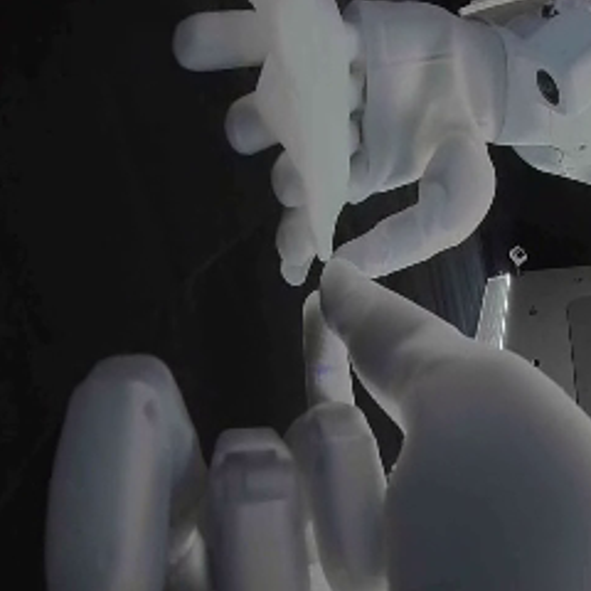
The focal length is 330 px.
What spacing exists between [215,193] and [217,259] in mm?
102

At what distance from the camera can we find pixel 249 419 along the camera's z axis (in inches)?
26.03

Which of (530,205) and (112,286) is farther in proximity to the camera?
(530,205)

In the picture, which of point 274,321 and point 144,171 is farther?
point 274,321

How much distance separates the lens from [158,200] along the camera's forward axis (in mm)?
559

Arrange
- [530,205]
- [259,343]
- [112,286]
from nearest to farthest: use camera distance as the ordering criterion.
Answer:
[112,286], [259,343], [530,205]

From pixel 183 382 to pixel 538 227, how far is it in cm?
298.0

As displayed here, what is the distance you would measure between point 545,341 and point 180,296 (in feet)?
7.48

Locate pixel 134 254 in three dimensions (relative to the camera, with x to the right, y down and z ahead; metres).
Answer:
(-0.257, -0.060, 0.521)

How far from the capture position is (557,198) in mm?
2201

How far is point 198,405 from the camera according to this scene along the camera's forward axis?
22.72 inches

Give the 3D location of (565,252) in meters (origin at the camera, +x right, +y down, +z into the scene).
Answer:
(2.297, -0.445, 2.289)

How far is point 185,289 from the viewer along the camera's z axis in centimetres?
58.9

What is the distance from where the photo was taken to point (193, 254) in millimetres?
606

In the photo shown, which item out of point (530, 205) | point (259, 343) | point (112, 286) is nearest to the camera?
point (112, 286)

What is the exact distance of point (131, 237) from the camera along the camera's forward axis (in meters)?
0.52

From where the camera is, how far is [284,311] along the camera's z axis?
77.6 cm

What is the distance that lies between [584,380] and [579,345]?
0.974 feet

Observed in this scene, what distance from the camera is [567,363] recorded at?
1583 mm

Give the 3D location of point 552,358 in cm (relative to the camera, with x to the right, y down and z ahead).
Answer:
(163.7, 25.4, 167.9)

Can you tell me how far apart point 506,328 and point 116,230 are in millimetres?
2500

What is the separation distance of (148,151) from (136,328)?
0.756ft
